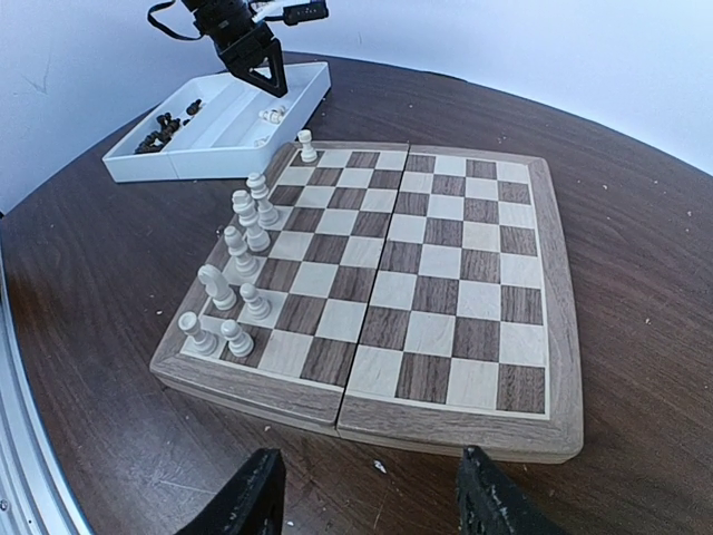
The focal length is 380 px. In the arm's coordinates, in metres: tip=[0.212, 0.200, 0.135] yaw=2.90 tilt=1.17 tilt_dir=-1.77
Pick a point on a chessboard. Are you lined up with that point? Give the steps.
Chessboard: at (419, 328)
Where the gripper would land if lowered vertically: (390, 511)
Gap right in the picture ~ 0.024 m
Gap up in the picture ~ 0.109 m
Picture right, in the arm's axes = (cos(yaw), sin(yaw)) = (cos(2.90), sin(2.90)) = (-0.971, 0.239)
Picture up, in the arm's axes = (-sin(yaw), cos(yaw)) = (-0.239, -0.971)
Move = gap right * picture right + gap up * picture up = 0.024 * (-0.971, 0.239) + 0.109 * (-0.239, -0.971) = (-0.049, -0.100) m
New position = tip + move = (0.212, 0.200) + (-0.049, -0.100) = (0.163, 0.100) m
Distance to move = sqrt((-0.049)**2 + (-0.100)**2) = 0.111 m
Lined up (within 0.02 m)? 0.111 >= 0.02, so no
